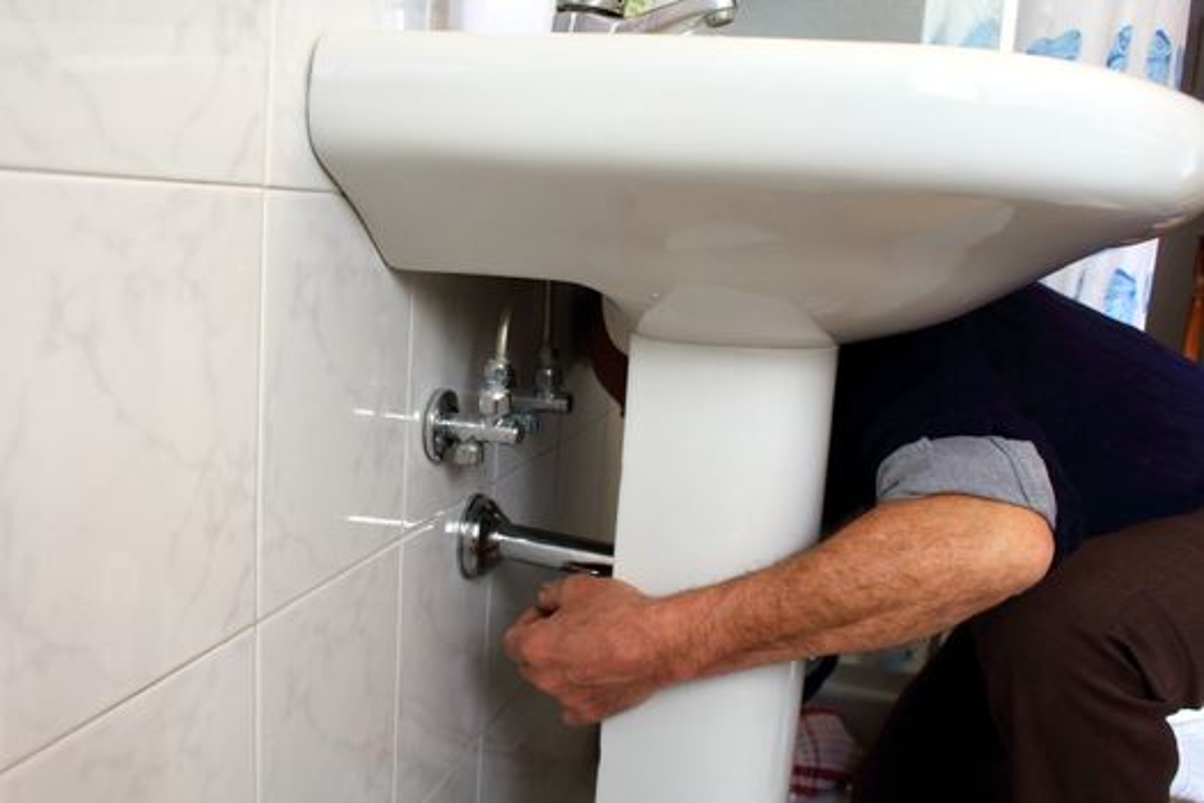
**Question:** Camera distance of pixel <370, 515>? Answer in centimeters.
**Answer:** approximately 94.9 cm

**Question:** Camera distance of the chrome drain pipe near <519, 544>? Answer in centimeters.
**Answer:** approximately 114.1 cm

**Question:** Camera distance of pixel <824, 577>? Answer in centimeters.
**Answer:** approximately 91.5 cm

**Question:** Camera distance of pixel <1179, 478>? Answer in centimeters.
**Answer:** approximately 107.7 cm

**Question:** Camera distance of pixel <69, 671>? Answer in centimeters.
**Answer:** approximately 70.9 cm

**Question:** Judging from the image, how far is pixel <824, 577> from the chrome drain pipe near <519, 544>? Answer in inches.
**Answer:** approximately 12.0 in

